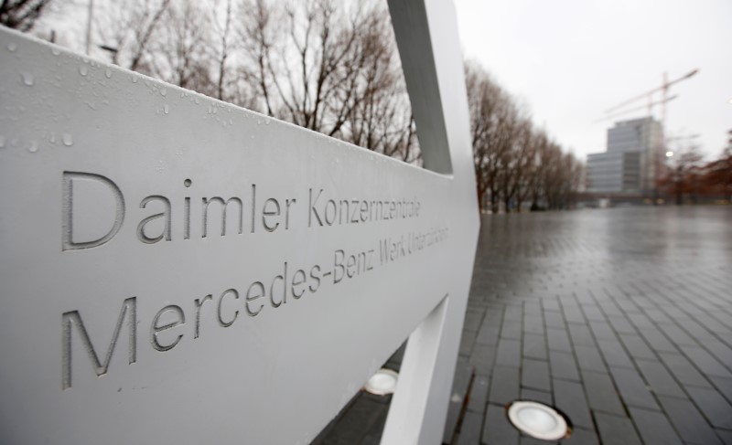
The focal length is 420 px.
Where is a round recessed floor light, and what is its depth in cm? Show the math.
Location: (538, 420)
Endpoints: (509, 409), (568, 431)
Size in pixels = sqrt((568 - 509)^2 + (431 - 409)^2) = 63 px
Actual size: about 24.2 cm
Distance from the camera = focal length * actual size / size in pixels = 420 * 24.2 / 63 = 161.3 cm
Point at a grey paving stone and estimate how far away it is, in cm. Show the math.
Location: (660, 378)
Endpoints: (636, 360), (684, 397)
Size in pixels = sqrt((684 - 636)^2 + (397 - 360)^2) = 61 px
Actual size: about 24.5 cm
Distance from the camera = focal length * actual size / size in pixels = 420 * 24.5 / 61 = 168.7 cm
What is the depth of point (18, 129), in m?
1.198
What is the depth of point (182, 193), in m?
1.227
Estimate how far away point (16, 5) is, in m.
2.398
